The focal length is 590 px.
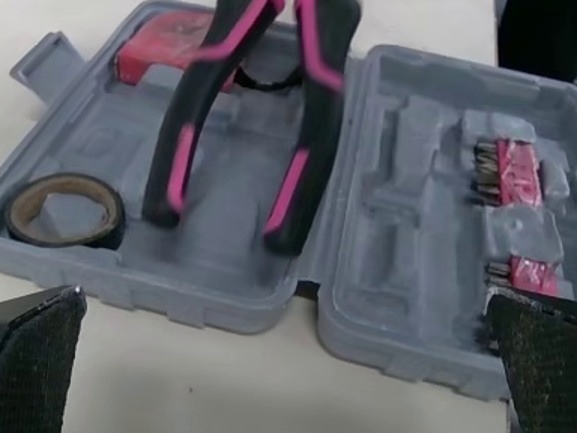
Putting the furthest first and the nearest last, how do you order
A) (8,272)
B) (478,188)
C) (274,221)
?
(478,188) → (8,272) → (274,221)

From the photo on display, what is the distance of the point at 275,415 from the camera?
183 millimetres

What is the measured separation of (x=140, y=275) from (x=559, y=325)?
0.454ft

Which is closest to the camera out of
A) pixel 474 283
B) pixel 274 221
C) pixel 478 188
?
pixel 274 221

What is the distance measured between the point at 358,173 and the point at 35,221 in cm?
13.2

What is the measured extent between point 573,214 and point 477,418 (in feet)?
0.378

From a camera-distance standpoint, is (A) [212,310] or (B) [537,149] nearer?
(A) [212,310]

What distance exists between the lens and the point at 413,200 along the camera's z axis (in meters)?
0.260

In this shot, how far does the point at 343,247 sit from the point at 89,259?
0.301 feet

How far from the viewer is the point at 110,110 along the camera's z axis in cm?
27.0

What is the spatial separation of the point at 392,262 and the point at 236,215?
0.064m

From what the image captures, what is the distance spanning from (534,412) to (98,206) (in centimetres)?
17.8

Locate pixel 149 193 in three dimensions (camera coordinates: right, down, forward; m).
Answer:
(-0.043, -0.007, 0.179)

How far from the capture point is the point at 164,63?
295 mm

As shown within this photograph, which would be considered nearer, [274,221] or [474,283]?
[274,221]

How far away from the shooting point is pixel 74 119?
25.8cm

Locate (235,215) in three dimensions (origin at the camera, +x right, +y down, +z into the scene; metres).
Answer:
(-0.022, 0.000, 0.237)

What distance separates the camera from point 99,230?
0.212 m

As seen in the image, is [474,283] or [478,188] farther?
[478,188]

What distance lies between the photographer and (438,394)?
200 millimetres

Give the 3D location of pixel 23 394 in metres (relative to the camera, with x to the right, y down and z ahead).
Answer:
(-0.034, 0.023, 0.071)

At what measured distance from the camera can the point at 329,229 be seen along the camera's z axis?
0.225 meters

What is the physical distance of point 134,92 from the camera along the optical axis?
0.284 meters
